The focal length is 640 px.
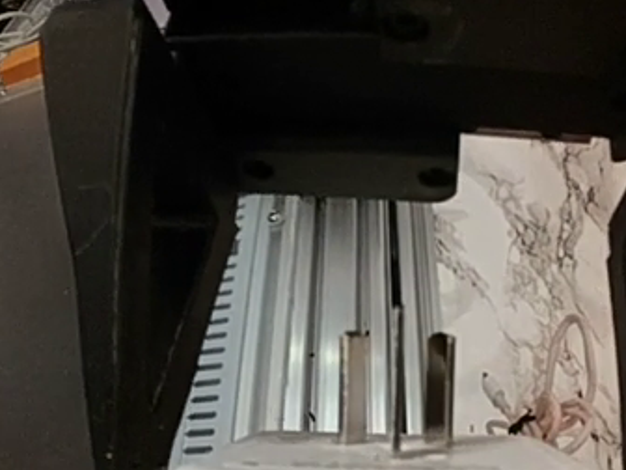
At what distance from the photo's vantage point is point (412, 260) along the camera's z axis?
0.395 metres

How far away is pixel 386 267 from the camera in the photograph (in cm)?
39.7

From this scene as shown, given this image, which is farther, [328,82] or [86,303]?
[328,82]

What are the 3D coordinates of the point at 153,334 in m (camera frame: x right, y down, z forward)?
(-0.028, 0.017, 0.109)

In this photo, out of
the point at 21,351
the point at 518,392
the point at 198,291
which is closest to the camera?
the point at 198,291

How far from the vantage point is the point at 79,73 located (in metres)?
0.096

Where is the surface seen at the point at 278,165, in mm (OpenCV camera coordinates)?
(-8, -15, 141)

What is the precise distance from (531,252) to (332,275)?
0.125 metres

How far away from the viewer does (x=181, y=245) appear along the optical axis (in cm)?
12.7

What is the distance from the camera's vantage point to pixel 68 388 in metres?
0.404

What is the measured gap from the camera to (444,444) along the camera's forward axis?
7.9 centimetres

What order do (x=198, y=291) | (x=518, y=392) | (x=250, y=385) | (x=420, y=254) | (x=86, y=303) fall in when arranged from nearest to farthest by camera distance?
1. (x=86, y=303)
2. (x=198, y=291)
3. (x=518, y=392)
4. (x=250, y=385)
5. (x=420, y=254)

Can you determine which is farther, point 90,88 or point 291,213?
point 291,213

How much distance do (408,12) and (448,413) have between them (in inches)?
2.40

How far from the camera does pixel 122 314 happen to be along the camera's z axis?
0.302 feet

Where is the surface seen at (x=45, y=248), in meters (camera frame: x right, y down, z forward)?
(-0.223, 0.009, 0.507)

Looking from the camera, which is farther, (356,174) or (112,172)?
(356,174)

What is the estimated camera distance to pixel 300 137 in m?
0.138

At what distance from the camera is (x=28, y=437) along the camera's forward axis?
0.385 metres

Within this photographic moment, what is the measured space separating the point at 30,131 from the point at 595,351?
1.939 feet

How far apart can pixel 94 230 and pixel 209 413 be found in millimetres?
291

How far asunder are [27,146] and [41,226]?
5.81 inches

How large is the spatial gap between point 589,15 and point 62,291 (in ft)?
1.479
